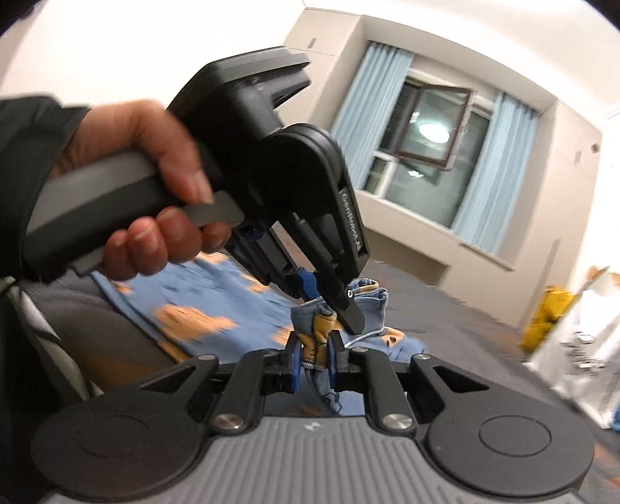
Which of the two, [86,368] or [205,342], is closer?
[86,368]

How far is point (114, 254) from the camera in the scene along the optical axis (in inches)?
4.04

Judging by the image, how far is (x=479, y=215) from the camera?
2.103 meters

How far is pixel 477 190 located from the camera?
2.083 meters

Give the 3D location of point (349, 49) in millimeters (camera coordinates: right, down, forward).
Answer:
(307, -1884, 1911)

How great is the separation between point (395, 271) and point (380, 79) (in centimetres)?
199.7

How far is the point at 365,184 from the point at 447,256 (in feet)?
3.582

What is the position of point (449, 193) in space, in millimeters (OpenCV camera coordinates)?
(1365, -759, 2578)

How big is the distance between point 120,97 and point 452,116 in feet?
9.115

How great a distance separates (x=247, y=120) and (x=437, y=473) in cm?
13.9

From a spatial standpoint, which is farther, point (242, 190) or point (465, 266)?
point (465, 266)

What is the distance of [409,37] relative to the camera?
1.821 meters

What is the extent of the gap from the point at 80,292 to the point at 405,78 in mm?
2863

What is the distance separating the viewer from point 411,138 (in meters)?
2.452

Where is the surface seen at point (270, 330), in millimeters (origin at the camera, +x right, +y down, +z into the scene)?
(-39, 55, 253)

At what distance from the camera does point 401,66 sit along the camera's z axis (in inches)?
83.37

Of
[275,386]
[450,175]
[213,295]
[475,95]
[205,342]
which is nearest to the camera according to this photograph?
[275,386]

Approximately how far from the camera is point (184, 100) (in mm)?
107

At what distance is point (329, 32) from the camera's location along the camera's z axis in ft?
5.923

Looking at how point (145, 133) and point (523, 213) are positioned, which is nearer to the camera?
point (145, 133)

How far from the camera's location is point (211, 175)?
12.7 cm

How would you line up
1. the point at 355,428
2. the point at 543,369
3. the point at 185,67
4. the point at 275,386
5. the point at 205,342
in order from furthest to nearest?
the point at 185,67 → the point at 543,369 → the point at 205,342 → the point at 275,386 → the point at 355,428

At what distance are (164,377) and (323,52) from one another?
2528 millimetres
